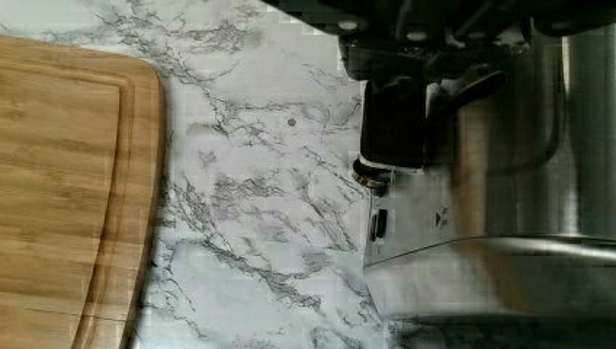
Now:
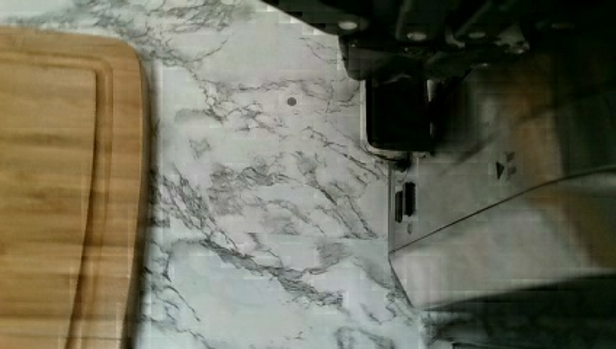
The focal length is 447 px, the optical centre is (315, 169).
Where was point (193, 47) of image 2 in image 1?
[208, 67]
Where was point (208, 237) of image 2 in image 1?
[208, 239]
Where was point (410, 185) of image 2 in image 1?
[383, 211]
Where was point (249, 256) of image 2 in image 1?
[242, 258]
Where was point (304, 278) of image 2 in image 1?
[289, 281]
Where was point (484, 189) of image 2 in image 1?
[426, 232]
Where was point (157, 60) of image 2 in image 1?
[174, 77]
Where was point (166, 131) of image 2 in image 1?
[178, 142]
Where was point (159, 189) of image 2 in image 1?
[168, 194]
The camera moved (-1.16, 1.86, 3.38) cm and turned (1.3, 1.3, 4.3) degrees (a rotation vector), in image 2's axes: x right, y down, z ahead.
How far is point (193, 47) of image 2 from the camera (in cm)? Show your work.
Same point in image 1: (208, 67)
Lens distortion: small
Corrected for the turn = (208, 67) rotated by (-1.3, -1.3, -4.3) degrees = (191, 86)
Shift in y = 86 − 47 = 39 px
Pixels from centre = 86 − 169 = -83 px
Depth = (focal length × move down − pixels from centre × move ahead) / shift = (447 × 1.86 − (-83) × 3.38) / 39 = (831.42 − (-280.54)) / 39 = 1111.96 / 39 = 28.5 cm
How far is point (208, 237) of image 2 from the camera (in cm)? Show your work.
Same point in image 1: (208, 239)
Lens distortion: small
Corrected for the turn = (208, 239) rotated by (-1.3, -1.3, -4.3) degrees = (203, 258)
Shift in y = 258 − 237 = 21 px
Pixels from centre = 258 − 169 = 89 px
Depth = (focal length × move down − pixels from centre × move ahead) / shift = (447 × 1.86 − 89 × 3.38) / 21 = (831.42 − 300.82) / 21 = 530.6 / 21 = 25.3 cm
